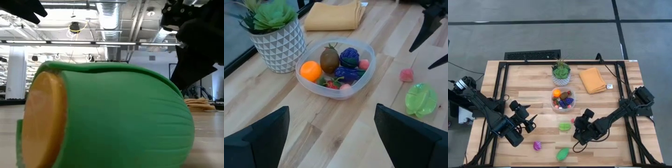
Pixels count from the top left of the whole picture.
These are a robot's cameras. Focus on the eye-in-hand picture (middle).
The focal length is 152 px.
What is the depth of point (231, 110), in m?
0.385
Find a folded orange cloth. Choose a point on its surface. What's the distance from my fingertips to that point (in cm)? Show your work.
Where the fingertips would meet: pixel (330, 112), depth: about 11.0 cm
Folded orange cloth: pixel (334, 16), depth: about 51.0 cm
Ahead = object depth - fingertip depth = 51.0 - 11.0 = 40.0 cm
Right of the fingertips: about 5.1 cm
Down from the fingertips: about -25.1 cm
Total distance = sqrt(ahead^2 + right^2 + down^2) = sqrt(40.0^2 + 5.1^2 + (-25.1)^2) = 47.5 cm
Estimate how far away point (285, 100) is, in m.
0.372
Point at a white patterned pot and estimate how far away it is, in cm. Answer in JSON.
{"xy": [278, 38], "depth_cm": 34.6}
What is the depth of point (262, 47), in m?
0.367
